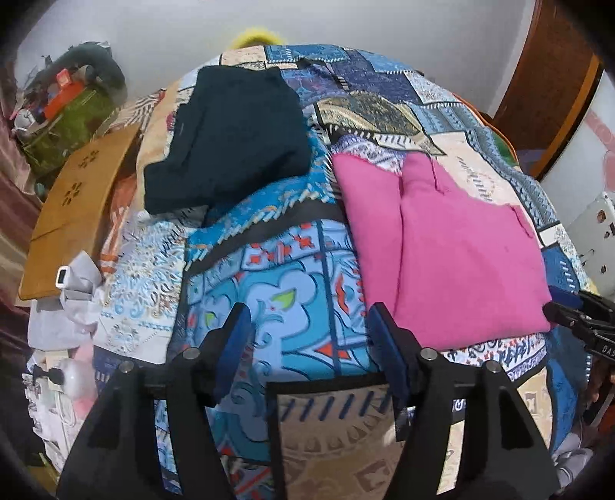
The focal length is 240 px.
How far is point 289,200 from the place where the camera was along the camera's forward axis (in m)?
0.214

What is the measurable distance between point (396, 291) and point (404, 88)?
60.4 centimetres

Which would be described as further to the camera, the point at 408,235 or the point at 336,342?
the point at 408,235

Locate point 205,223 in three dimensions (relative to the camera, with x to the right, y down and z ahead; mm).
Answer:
(-159, -39, 339)

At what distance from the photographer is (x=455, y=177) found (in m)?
0.323

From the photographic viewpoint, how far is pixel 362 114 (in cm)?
32.8

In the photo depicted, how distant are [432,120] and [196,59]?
53.23 inches

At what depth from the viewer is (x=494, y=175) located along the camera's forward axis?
0.310 m

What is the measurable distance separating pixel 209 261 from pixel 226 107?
27.6 cm

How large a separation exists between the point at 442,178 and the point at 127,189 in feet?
1.884

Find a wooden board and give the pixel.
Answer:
(73, 215)

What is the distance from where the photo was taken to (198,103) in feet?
1.053

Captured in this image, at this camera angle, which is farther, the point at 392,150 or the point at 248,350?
the point at 392,150

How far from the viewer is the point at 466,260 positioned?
0.415 ft

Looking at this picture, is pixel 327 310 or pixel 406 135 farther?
pixel 406 135

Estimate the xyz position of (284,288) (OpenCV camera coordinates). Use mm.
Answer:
(-16, 27, 157)

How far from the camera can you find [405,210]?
0.155 metres

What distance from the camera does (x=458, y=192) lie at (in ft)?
0.542
